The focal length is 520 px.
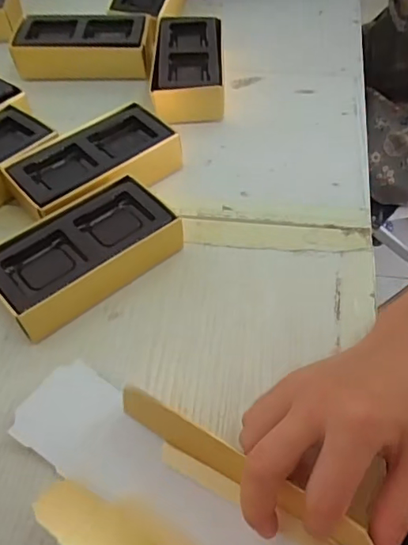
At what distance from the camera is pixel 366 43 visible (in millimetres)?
860

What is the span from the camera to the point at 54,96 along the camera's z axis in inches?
18.96

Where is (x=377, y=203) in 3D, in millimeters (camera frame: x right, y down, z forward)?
(259, -102, 757)

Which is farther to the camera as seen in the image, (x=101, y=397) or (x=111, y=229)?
(x=111, y=229)

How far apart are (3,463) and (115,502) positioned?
67 mm

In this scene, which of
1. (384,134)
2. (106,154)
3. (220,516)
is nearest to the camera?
(220,516)

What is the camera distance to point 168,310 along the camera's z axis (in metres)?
0.327

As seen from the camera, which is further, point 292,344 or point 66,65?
point 66,65

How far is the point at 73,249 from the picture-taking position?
1.078 feet

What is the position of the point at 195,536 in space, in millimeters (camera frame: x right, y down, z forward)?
(-4, 127, 240)

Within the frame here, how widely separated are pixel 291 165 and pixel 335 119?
72 millimetres

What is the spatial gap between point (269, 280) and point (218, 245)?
0.044 metres

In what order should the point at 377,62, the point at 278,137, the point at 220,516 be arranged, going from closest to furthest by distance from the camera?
1. the point at 220,516
2. the point at 278,137
3. the point at 377,62

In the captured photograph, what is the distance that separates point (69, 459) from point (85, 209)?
157mm

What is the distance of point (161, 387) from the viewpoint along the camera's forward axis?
291 mm

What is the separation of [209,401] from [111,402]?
0.178 feet

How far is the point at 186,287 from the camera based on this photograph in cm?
33.9

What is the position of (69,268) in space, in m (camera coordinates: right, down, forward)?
(-0.081, -0.001, 0.324)

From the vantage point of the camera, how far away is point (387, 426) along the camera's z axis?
0.682 feet

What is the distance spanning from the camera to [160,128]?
38.5 centimetres

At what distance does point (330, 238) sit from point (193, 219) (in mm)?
98

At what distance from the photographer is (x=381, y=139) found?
0.714 meters

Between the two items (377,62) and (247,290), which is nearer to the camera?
(247,290)
